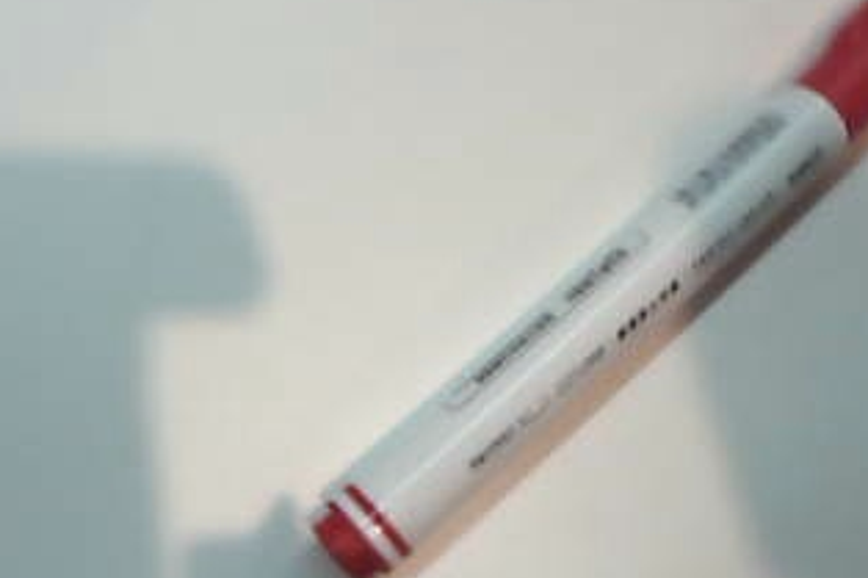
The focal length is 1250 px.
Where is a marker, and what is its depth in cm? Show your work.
Location: (783, 147)
Endpoints: (791, 80), (851, 145)
Size in the image = sqrt((851 - 791)^2 + (145 - 80)^2) = 88 px
Physical size ≈ 1.5 cm
Distance = focal length * physical size / size in the image = 1250 * 1.5 / 88 = 21.3 cm
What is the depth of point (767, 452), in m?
0.224
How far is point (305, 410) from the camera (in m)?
0.209
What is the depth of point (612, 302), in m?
0.207
